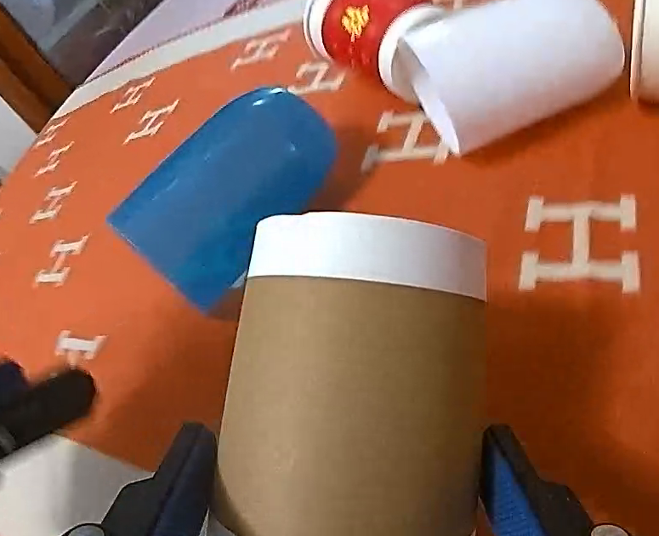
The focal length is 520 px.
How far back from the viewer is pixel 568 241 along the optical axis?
0.186m

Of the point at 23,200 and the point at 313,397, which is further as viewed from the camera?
the point at 23,200

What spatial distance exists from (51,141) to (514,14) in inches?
22.59

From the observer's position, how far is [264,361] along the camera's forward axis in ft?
0.320

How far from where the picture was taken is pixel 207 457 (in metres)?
0.103

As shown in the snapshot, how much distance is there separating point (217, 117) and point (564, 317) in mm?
179

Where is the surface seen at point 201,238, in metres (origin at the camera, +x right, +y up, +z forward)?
(-0.054, 0.013, 0.218)

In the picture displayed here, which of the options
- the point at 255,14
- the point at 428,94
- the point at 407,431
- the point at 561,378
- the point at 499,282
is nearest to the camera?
the point at 407,431

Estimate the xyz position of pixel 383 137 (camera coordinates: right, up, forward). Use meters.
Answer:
(0.028, 0.070, 0.272)

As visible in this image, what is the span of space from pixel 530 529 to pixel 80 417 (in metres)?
0.136

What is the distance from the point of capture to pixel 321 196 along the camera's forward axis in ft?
0.871

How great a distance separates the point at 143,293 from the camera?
0.287 meters

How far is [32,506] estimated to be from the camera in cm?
22.8

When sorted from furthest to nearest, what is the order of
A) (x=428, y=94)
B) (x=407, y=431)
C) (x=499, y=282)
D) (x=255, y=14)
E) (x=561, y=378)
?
1. (x=255, y=14)
2. (x=428, y=94)
3. (x=499, y=282)
4. (x=561, y=378)
5. (x=407, y=431)

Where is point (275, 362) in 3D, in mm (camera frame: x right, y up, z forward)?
(-10, -17, 96)

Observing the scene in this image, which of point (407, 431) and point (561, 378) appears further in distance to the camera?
point (561, 378)

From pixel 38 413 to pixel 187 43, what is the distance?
0.509 metres

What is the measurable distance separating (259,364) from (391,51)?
0.195 metres

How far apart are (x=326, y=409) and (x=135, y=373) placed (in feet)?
0.621

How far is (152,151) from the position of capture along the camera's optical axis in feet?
1.300

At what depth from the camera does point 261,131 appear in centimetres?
23.2

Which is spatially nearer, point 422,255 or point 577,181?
point 422,255

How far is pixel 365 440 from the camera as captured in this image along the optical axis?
88 mm
